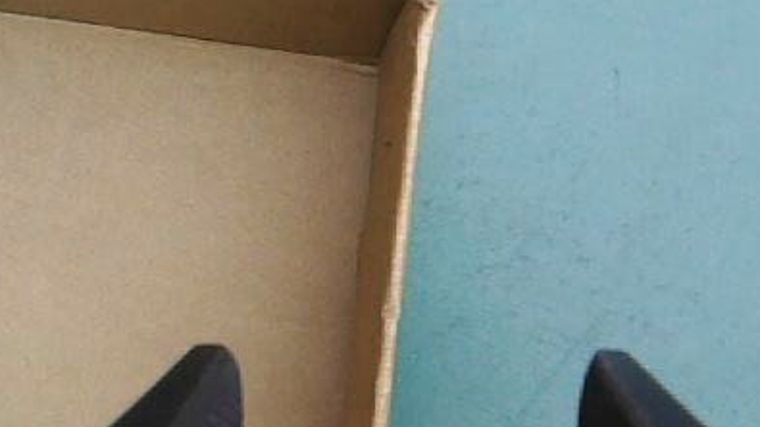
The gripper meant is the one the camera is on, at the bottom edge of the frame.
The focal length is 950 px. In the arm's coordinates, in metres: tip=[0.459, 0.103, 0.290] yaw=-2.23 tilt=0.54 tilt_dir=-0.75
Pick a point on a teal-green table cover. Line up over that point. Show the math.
Teal-green table cover: at (747, 37)
Spot straight below the gripper: (367, 364)
Gap right in the picture: about 0.133 m
Gap up in the picture: about 0.117 m
Picture right, in the arm's axes = (cos(yaw), sin(yaw)) = (cos(-2.23), sin(-2.23)) = (-0.612, -0.790)
Picture up, in the arm's axes = (-sin(yaw), cos(yaw)) = (0.790, -0.612)
Move = gap right * picture right + gap up * picture up = 0.133 * (-0.612, -0.790) + 0.117 * (0.790, -0.612) = (0.011, -0.177) m
Target = tip + move = (0.459, 0.103) + (0.011, -0.177) = (0.470, -0.074) m
Length of the move = sqrt(0.011^2 + (-0.177)^2) = 0.177 m
Lined up before moving (within 0.02 m)? 0.177 >= 0.02, so no
